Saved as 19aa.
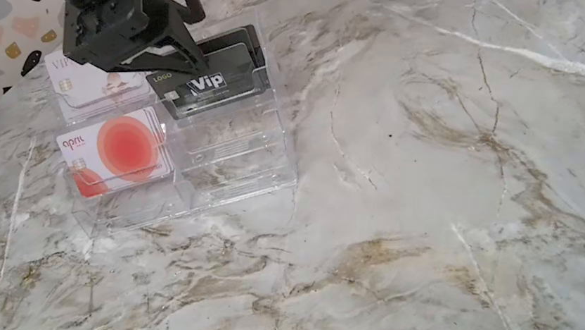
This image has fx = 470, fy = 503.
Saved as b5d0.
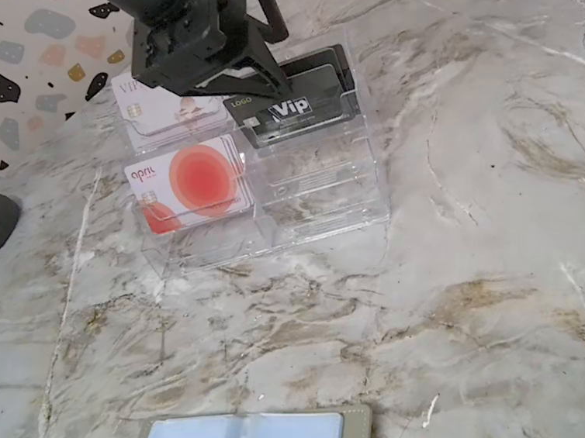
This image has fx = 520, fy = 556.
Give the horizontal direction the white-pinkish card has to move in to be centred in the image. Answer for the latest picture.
right
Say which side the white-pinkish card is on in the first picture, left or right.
left
